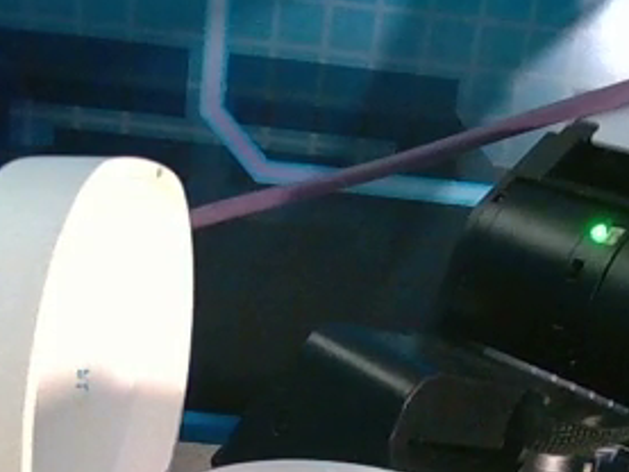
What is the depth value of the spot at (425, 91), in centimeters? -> 68.4 cm
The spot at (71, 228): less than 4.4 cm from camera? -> no
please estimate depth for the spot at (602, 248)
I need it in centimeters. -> 25.2 cm
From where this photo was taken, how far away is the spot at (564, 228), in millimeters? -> 263 mm
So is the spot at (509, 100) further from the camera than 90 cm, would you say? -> no
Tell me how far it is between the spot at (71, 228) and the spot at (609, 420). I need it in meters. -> 0.201 m
